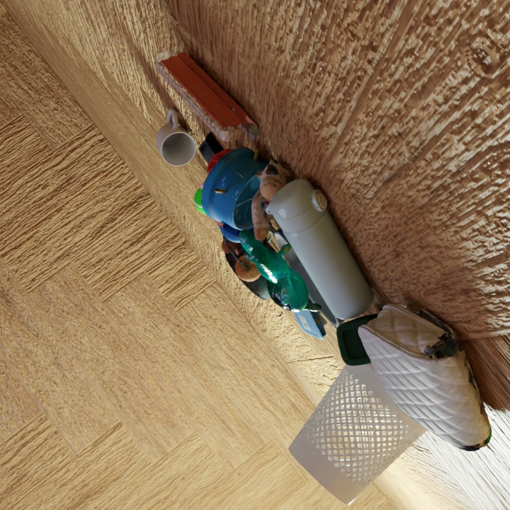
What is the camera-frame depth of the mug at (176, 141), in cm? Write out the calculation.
Opposite edges: (167, 113), (194, 156)
Real span across the line of sight ≈ 10.4 cm
Span in pixels = √((194 - 167)² + (156 - 113)²) = 51 px
Focal length ≈ 650 px
Distance from the camera = focal length × real span / span in pixels = 650 × 10.4 / 51 = 132.5 cm
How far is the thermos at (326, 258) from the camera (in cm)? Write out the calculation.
Opposite edges: (285, 185), (364, 313)
Real span across the line of sight ≈ 20.0 cm
Span in pixels = √((364 - 285)² + (313 - 185)²) = 150 px
Distance from the camera = focal length × real span / span in pixels = 650 × 20.0 / 150 = 86.7 cm
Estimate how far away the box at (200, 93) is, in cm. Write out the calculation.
Opposite edges: (158, 54), (250, 146)
Real span across the line of sight ≈ 17.9 cm
Span in pixels = √((250 - 158)² + (146 - 54)²) = 130 px
Distance from the camera = focal length × real span / span in pixels = 650 × 17.9 / 130 = 89.5 cm
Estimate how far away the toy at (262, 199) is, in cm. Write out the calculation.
Opposite edges: (285, 166), (255, 237)
Real span across the line of sight ≈ 10.6 cm
Span in pixels = √((285 - 255)² + (237 - 166)²) = 77 px
Distance from the camera = focal length × real span / span in pixels = 650 × 10.6 / 77 = 89.5 cm
